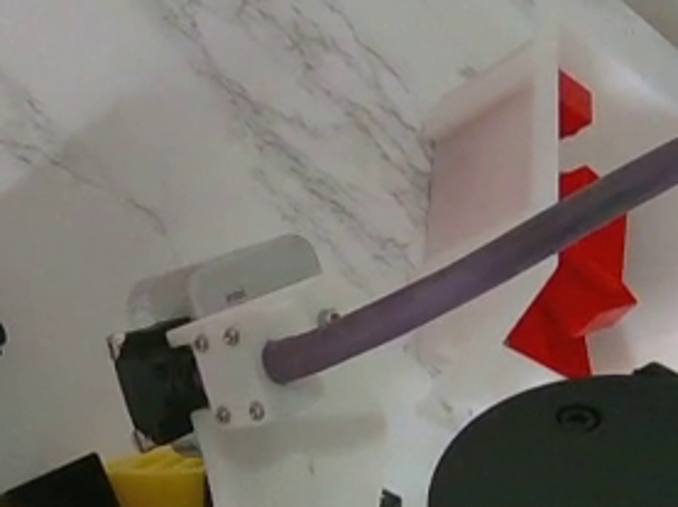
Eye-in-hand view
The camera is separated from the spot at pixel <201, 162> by 377mm.
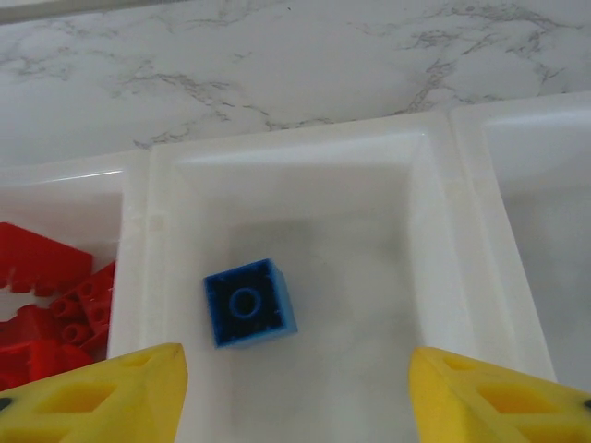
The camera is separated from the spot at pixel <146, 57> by 274mm.
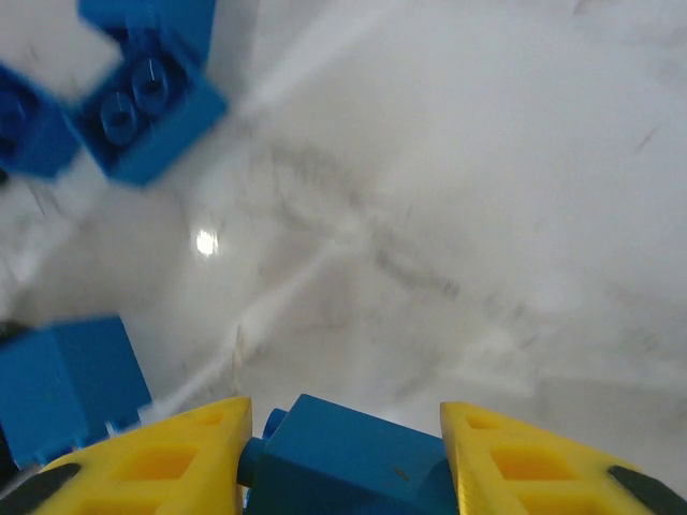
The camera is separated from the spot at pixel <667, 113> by 131mm.
